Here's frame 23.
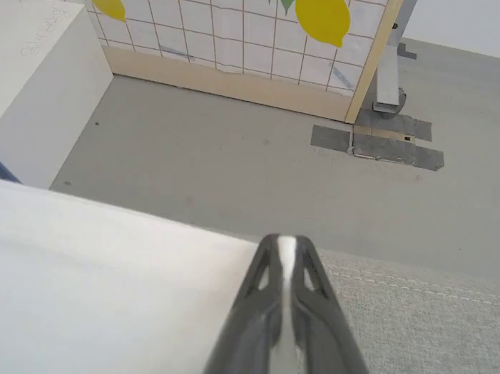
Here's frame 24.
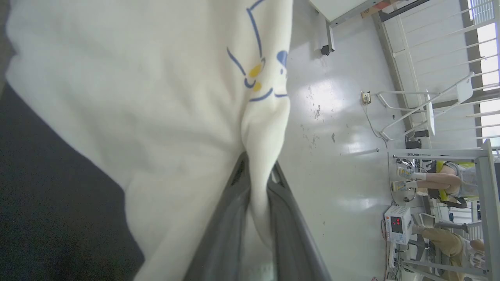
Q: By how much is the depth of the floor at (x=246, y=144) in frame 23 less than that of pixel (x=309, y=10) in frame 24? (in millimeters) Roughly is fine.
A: 498 millimetres
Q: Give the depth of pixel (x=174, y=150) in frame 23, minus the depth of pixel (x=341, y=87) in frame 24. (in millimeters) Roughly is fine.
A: -633 millimetres
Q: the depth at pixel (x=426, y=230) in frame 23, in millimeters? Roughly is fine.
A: Approximately 564 millimetres
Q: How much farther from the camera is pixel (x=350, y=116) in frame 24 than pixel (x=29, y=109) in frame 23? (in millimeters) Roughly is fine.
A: 802 millimetres
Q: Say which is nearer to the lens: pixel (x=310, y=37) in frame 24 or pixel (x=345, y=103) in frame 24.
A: Pixel (x=310, y=37) in frame 24
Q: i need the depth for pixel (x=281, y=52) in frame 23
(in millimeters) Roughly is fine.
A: Approximately 586 millimetres
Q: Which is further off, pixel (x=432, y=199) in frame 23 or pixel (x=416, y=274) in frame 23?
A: Pixel (x=432, y=199) in frame 23
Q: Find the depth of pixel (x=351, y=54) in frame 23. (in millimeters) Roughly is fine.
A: Approximately 555 millimetres
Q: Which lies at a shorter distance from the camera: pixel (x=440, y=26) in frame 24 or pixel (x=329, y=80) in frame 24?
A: Pixel (x=329, y=80) in frame 24
